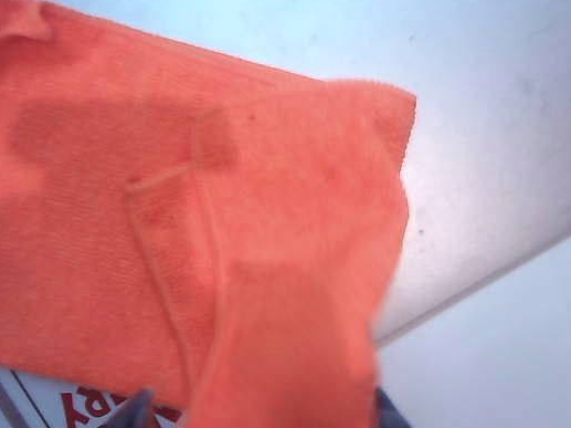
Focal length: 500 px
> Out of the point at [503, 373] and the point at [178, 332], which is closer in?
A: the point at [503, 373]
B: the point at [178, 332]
B
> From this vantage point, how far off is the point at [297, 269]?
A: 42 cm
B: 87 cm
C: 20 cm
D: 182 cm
C
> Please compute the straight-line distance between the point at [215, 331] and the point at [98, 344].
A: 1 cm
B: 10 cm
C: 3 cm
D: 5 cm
D
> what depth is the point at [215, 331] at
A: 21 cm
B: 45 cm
A
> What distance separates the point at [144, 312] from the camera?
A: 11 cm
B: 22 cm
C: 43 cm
B
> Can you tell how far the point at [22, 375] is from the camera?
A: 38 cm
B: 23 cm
B
